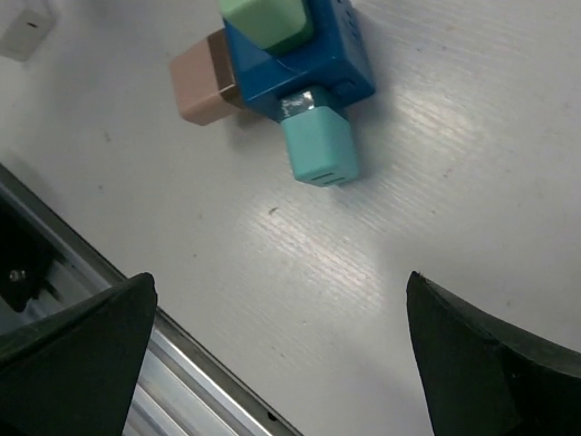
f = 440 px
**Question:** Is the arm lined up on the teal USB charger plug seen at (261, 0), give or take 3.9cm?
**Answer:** No

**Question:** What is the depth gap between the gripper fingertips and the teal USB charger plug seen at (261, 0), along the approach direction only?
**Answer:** Around 10.0cm to go.

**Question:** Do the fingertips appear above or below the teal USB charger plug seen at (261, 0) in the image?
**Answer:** In the image, the fingertips are below the teal USB charger plug seen at (261, 0).

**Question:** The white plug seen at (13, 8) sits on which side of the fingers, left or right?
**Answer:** Left, no doubt.

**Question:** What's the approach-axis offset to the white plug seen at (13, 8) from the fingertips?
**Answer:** 30.2cm more.

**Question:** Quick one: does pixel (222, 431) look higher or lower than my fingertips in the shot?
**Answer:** In the shot, pixel (222, 431) appears lower than the fingertips.

